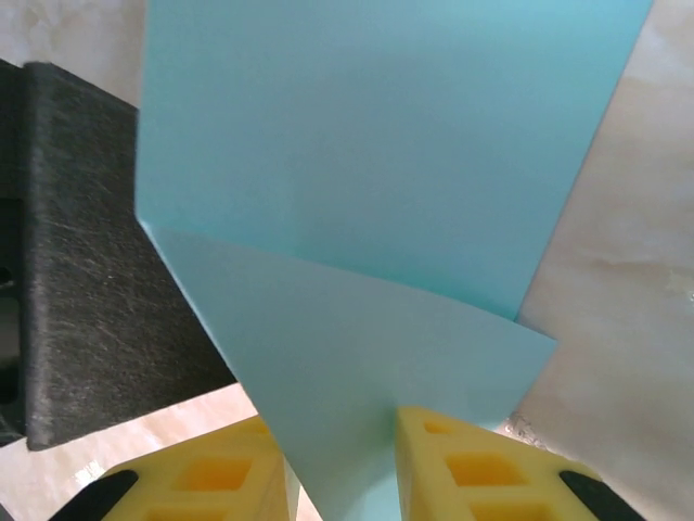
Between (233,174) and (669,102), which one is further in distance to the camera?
(669,102)

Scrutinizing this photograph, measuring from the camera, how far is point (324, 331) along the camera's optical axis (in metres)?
0.070

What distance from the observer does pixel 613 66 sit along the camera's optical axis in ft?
0.298

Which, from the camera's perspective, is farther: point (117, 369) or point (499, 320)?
point (499, 320)

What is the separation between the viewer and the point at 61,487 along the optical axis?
0.212 m

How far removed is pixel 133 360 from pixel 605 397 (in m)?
0.100

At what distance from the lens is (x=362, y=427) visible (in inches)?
3.34

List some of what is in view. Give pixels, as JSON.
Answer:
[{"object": "paper", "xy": [369, 141]}]

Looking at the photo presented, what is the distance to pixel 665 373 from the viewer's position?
0.303 feet

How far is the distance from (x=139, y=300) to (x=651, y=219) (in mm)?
103

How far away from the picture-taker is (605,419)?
9.8 centimetres

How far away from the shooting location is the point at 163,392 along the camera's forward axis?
0.071 metres

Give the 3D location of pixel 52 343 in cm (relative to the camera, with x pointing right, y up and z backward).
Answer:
(-4.4, -1.2, -6.2)

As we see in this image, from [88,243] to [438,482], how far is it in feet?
0.202

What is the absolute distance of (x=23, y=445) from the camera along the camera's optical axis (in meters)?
0.225

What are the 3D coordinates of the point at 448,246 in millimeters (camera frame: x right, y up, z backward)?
(21, 4, -90)

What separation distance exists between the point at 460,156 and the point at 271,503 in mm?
70
